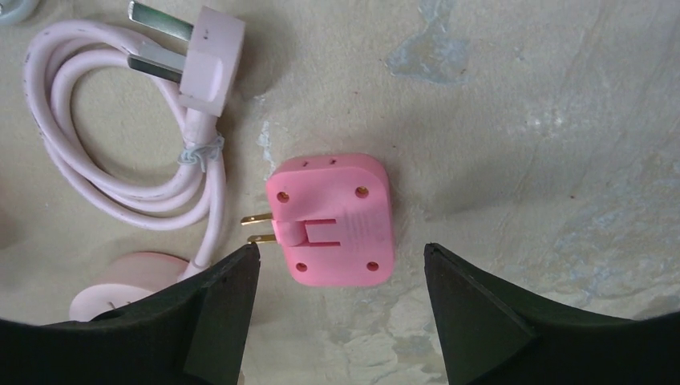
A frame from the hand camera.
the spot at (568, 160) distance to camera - 14.4 cm
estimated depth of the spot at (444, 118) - 14.4 cm
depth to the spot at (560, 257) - 16.6 cm
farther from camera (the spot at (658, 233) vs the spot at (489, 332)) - the spot at (658, 233)
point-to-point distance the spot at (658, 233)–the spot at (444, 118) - 10.9 cm
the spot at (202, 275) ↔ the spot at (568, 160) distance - 14.8 cm
